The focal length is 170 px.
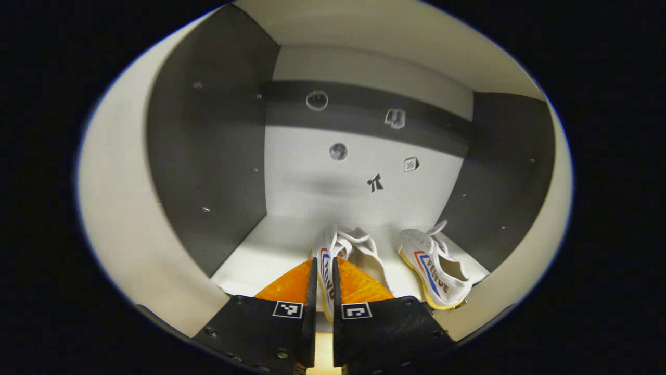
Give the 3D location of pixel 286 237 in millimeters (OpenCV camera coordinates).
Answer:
(-88, 107, 303)

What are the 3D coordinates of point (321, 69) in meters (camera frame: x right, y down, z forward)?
(-0.020, -0.264, 0.243)

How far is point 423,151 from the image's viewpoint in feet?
1.051

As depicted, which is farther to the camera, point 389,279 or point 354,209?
point 354,209

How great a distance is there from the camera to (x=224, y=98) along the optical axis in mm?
140

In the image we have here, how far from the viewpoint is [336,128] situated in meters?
0.306

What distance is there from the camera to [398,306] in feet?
0.198

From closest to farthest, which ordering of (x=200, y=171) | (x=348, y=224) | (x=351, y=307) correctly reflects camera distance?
(x=351, y=307)
(x=200, y=171)
(x=348, y=224)

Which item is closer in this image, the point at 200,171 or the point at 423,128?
the point at 200,171

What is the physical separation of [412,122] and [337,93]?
0.165 metres

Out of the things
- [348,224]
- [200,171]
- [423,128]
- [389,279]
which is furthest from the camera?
[348,224]

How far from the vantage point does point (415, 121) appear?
28.8 centimetres

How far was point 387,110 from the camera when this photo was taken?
0.283m

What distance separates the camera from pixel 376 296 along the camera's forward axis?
0.078 meters

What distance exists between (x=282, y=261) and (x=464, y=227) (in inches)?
16.01

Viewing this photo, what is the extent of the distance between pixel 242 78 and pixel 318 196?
1.018 ft

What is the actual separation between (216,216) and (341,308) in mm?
195

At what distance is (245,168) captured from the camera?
0.253m

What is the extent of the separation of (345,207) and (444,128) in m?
0.319

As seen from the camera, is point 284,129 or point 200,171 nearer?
point 200,171

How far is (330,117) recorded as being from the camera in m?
0.295

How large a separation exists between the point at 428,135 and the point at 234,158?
374mm

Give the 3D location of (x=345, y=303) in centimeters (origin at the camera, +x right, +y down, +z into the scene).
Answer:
(0.7, 7.2, 7.2)
